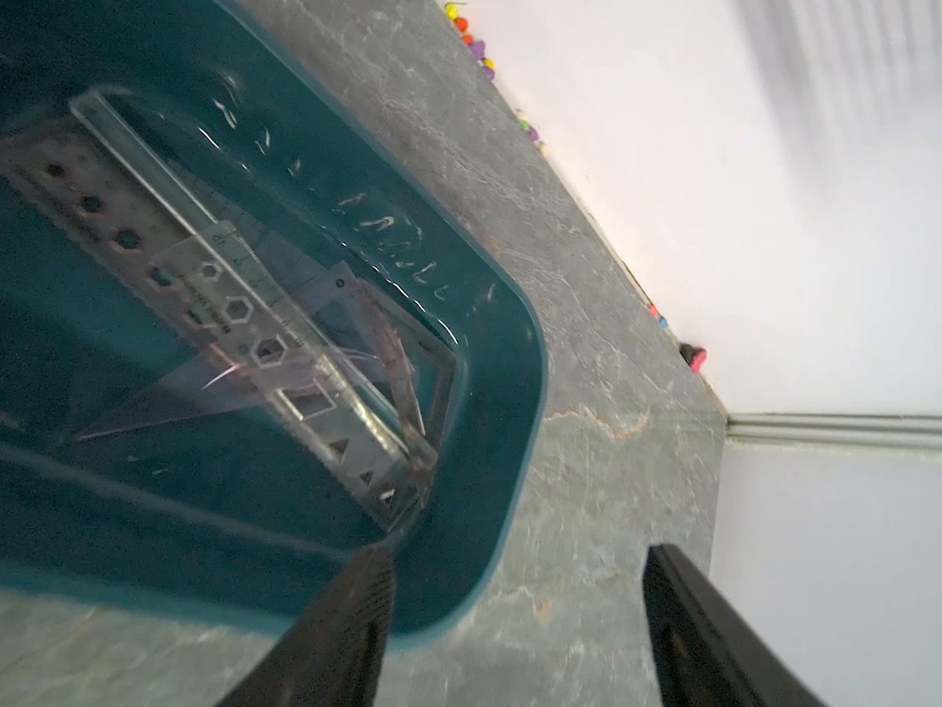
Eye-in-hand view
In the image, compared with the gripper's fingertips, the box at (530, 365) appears higher.
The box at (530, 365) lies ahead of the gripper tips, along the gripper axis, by 142 millimetres.
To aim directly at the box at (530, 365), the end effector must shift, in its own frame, down.
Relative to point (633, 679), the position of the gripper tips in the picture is higher.
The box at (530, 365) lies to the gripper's right.
